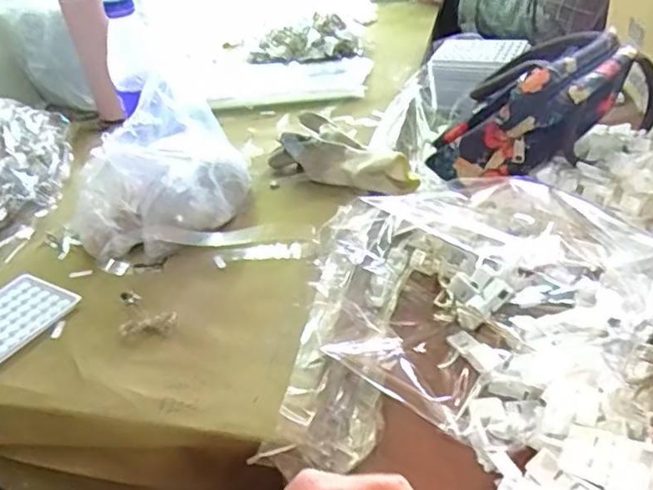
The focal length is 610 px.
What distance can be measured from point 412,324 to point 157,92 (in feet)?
1.082

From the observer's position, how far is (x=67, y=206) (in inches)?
29.76

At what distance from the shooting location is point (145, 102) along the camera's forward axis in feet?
1.891

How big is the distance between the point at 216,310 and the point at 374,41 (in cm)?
76.8

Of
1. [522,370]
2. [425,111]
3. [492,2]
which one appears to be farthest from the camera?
[492,2]

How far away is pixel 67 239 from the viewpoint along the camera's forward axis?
68.9 cm

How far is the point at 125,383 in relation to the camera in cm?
48.6

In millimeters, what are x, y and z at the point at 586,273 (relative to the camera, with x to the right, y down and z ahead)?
(232, 25, 549)

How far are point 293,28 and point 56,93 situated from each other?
452mm

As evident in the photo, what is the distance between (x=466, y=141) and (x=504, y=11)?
69.1cm

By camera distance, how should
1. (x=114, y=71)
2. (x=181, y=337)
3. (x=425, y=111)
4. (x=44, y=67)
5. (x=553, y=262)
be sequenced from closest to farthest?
1. (x=181, y=337)
2. (x=553, y=262)
3. (x=114, y=71)
4. (x=425, y=111)
5. (x=44, y=67)

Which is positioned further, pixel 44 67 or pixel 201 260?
pixel 44 67

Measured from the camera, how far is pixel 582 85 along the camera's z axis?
594 mm

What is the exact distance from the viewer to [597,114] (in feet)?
2.142

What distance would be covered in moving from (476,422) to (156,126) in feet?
1.355

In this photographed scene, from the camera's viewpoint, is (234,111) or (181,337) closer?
(181,337)

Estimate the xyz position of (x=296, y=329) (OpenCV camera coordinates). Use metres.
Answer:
(-0.025, 0.072, 0.514)

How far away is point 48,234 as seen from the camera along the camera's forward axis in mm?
715

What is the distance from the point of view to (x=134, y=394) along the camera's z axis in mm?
476

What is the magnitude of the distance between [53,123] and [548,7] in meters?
0.875

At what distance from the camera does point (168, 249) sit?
63.8cm

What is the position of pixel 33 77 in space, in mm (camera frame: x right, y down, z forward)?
(-527, -301, 1084)
